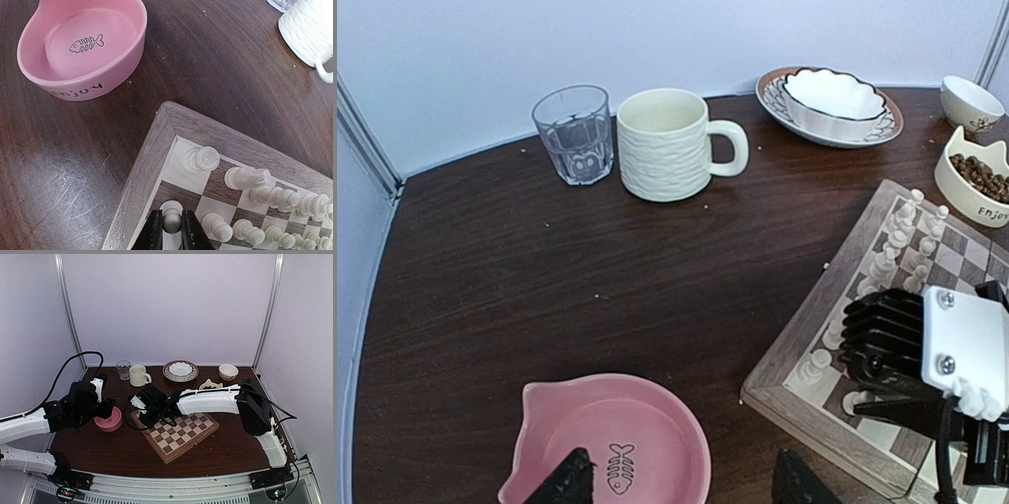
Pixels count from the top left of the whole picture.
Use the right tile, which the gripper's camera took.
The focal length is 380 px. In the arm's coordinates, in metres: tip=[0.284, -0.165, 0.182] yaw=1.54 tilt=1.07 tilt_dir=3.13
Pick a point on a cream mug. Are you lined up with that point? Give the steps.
Cream mug: pixel (664, 142)
Going straight down, the gripper lands at: (689, 495)
Gap right in the picture ≈ -0.021 m
Gap up in the picture ≈ 0.278 m
Picture right, in the arm's axes = (cos(yaw), sin(yaw)) = (cos(1.54), sin(1.54)) = (0.031, 1.000)
Picture up, in the arm's axes = (-sin(yaw), cos(yaw)) = (-1.000, 0.031)
Move = gap right × picture right + gap up × picture up = -0.021 × (0.031, 1.000) + 0.278 × (-1.000, 0.031) = (-0.279, -0.012) m
New position = tip + move = (0.284, -0.165) + (-0.279, -0.012) = (0.005, -0.177) m
Length of the move = √((-0.279)² + (-0.012)²) = 0.279 m
Lined up (within 0.02 m)? 0.279 ≥ 0.02, so no
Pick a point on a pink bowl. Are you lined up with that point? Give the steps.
Pink bowl: pixel (636, 436)
Going straight down, the gripper lands at: (689, 495)
Gap right in the picture ≈ -0.037 m
Gap up in the picture ≈ 0.043 m
Picture right, in the arm's axes = (cos(yaw), sin(yaw)) = (cos(1.54), sin(1.54)) = (0.031, 1.000)
Picture up, in the arm's axes = (-sin(yaw), cos(yaw)) = (-1.000, 0.031)
Move = gap right × picture right + gap up × picture up = -0.037 × (0.031, 1.000) + 0.043 × (-1.000, 0.031) = (-0.044, -0.036) m
New position = tip + move = (0.284, -0.165) + (-0.044, -0.036) = (0.240, -0.201) m
Length of the move = √((-0.044)² + (-0.036)²) = 0.057 m
Lined up (within 0.02 m)? 0.057 ≥ 0.02, so no
